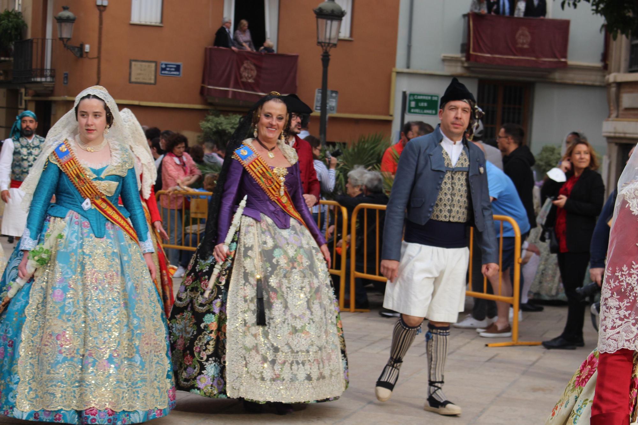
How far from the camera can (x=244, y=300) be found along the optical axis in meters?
5.13

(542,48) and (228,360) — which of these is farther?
(542,48)

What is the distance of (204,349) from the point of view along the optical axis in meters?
5.13

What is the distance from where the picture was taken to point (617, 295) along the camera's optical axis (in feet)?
8.60

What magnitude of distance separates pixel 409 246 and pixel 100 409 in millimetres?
2129

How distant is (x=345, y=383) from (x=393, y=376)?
0.37 metres

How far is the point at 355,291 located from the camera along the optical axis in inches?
372

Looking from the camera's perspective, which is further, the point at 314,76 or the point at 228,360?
the point at 314,76

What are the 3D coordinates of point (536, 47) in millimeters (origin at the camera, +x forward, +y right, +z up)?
(21719, 5439, 4134)

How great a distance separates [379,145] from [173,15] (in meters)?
11.4

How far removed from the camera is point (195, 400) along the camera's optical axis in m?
5.63

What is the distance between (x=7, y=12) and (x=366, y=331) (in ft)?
70.6

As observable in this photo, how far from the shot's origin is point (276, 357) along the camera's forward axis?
5.08m

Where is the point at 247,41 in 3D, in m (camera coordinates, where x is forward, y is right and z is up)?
(21.28, -1.76, 4.20)

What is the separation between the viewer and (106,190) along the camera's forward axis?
16.5 ft

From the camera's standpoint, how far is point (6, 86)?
2712cm

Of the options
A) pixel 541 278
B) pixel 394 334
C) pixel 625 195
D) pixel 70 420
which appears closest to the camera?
pixel 625 195

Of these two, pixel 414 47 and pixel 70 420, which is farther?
pixel 414 47

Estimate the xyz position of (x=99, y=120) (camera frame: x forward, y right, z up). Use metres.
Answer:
(5.09, -1.29, 0.54)

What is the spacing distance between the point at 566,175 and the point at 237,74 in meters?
13.8

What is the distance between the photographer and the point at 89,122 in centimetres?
504

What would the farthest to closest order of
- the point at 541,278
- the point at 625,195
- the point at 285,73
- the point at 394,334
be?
the point at 285,73 > the point at 541,278 > the point at 394,334 > the point at 625,195

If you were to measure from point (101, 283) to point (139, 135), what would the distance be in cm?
276
